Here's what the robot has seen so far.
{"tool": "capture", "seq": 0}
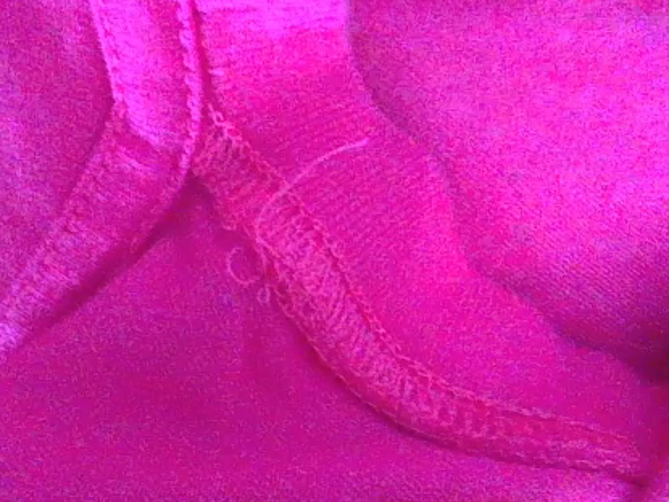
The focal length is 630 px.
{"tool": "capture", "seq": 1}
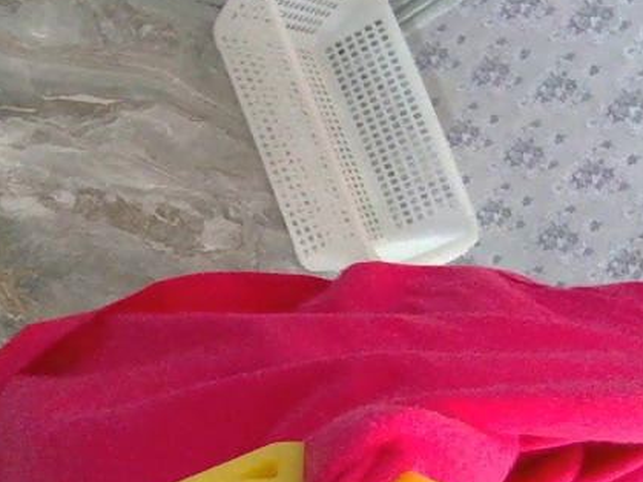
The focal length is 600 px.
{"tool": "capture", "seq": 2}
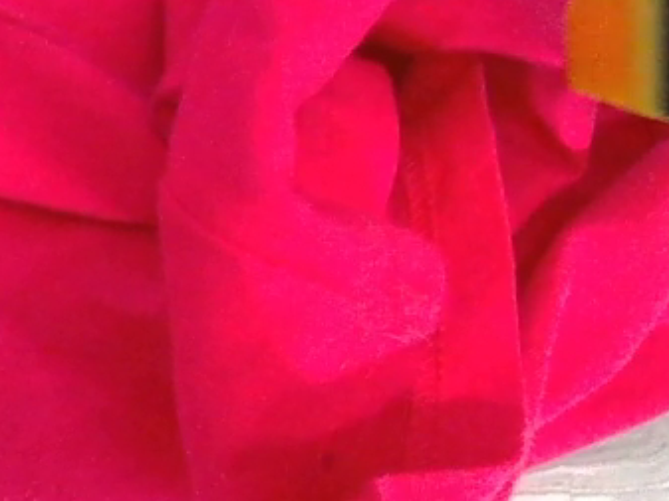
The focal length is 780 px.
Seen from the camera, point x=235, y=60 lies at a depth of 4.6 in.
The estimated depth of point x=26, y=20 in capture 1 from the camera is 17.8 in.
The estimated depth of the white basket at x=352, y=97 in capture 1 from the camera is 30.1 in.
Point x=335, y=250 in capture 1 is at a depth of 22.1 in.
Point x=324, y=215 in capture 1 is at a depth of 21.9 in.
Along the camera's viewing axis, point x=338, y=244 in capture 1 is 21.7 in out.
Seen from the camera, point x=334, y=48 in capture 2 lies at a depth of 4.7 in.
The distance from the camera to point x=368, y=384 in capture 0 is 3.2 in.
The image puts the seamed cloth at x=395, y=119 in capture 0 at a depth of 3.5 in.
